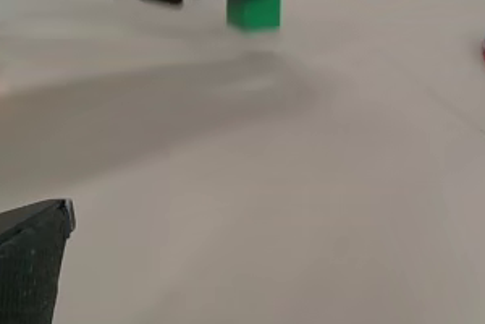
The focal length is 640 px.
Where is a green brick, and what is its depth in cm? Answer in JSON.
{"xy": [249, 13], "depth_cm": 50.3}
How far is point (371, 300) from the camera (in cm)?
26.4
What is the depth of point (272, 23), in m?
0.53
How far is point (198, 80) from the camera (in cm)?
42.8
